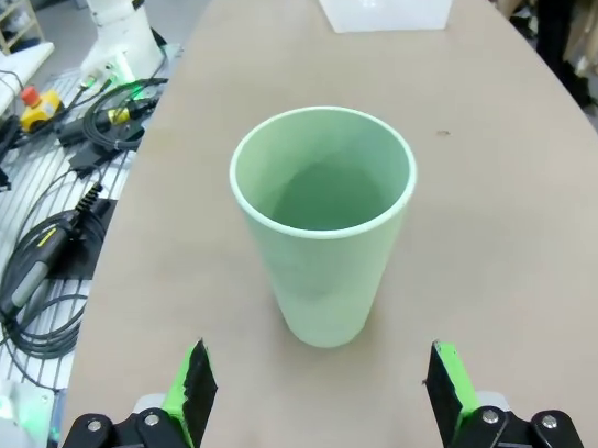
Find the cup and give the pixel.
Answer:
(323, 223)

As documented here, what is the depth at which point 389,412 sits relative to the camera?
0.828 ft

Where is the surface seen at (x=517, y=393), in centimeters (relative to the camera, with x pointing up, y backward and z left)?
(-12.6, -24.8, -16.1)

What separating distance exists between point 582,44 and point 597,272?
2.06 meters

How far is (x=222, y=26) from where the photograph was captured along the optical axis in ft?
2.07

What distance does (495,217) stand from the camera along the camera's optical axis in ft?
1.14

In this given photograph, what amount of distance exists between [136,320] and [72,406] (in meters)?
0.10

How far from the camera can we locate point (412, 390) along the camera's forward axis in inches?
10.26

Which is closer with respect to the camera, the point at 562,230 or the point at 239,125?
the point at 562,230

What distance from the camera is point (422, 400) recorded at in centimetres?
25.5

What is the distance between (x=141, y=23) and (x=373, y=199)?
72.1cm

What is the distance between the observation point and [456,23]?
608 millimetres

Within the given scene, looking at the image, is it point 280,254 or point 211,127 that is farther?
point 211,127

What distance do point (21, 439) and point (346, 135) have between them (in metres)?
0.49

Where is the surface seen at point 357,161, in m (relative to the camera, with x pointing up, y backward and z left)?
(0.035, -0.218, -0.032)

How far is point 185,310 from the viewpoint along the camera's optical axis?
31.4 cm

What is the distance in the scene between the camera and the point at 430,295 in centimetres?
30.5

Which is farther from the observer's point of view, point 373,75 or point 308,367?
point 373,75
